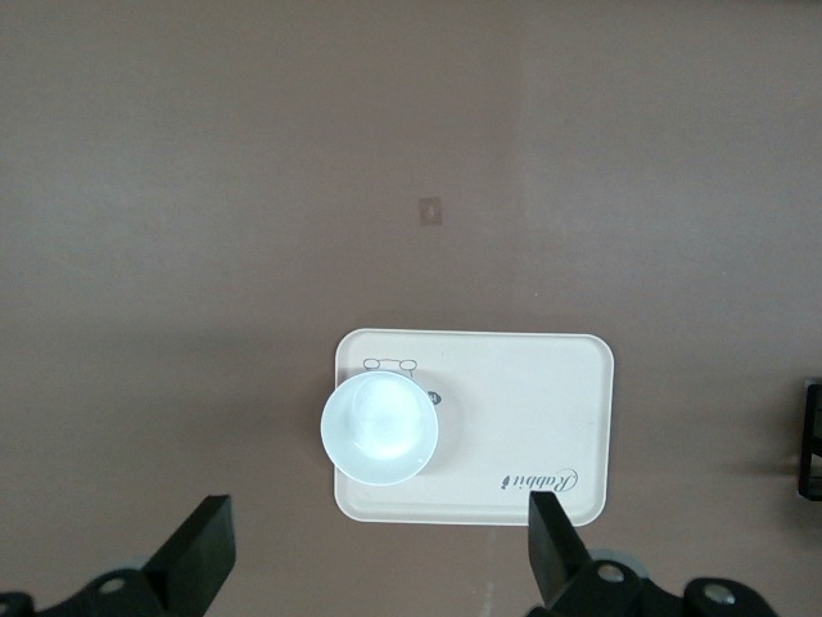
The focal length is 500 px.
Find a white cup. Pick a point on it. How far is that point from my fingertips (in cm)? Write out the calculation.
Where the fingertips would meet: at (383, 502), depth ≈ 16.4 cm
White cup: at (382, 428), depth ≈ 54.4 cm
Ahead = object depth − fingertip depth = 54.4 − 16.4 = 38.0 cm
Right of the fingertips ≈ -2.6 cm
Down from the fingertips ≈ 6.3 cm
Straight-line distance = √(ahead² + right² + down²) = √(38.0² + (-2.6)² + 6.3²) = 38.6 cm
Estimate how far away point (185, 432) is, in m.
0.56
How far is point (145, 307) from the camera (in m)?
0.55
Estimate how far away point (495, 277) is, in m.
0.55
